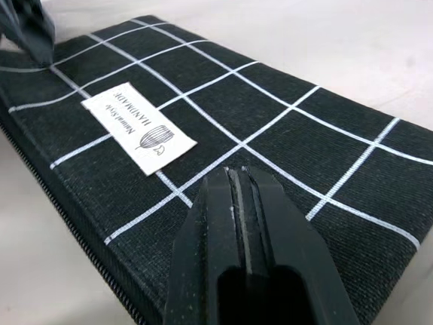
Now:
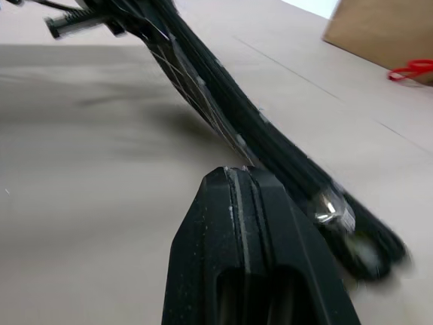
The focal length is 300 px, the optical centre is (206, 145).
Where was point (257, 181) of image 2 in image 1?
on the gripper
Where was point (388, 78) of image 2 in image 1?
out of view
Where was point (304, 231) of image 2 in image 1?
on the gripper
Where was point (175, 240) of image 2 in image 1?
on the gripper
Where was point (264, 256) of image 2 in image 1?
on the gripper
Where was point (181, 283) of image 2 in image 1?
on the gripper
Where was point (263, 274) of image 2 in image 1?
on the gripper
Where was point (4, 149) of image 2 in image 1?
out of view
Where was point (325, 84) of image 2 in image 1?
out of view
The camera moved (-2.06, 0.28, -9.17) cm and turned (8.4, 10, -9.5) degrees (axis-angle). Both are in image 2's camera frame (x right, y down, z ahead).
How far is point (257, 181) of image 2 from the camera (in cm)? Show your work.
In image 1: it moves with the camera, so can't triangulate
Depth ≈ 7.5 cm
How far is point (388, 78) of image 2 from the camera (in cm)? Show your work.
In image 1: out of view, so can't triangulate
Depth ≈ 49.4 cm
